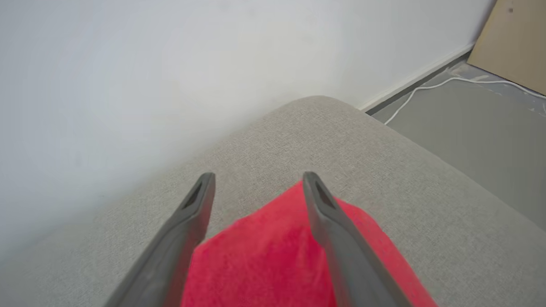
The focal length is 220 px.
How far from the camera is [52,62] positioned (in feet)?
0.859

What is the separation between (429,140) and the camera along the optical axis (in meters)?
0.680

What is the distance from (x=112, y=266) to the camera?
23.2 centimetres

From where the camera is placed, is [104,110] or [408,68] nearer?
[104,110]

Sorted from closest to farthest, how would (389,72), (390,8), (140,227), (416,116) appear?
(140,227) → (390,8) → (389,72) → (416,116)

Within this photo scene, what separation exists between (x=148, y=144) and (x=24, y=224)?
0.895ft

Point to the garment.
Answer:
(270,265)

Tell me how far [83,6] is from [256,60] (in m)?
0.254

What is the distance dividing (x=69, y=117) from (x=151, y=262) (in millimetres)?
374

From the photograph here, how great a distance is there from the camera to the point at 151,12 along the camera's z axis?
0.285 meters

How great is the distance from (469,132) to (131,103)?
889 millimetres

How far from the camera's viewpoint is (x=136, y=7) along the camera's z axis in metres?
0.273

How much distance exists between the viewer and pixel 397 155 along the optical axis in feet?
0.906

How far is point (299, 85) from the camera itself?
498 mm

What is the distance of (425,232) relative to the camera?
0.211 meters

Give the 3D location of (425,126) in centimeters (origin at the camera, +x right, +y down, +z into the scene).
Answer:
(48.5, -8.6, 71.2)

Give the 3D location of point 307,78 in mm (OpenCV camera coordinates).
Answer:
(77, -167, 496)

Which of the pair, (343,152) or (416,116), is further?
(416,116)
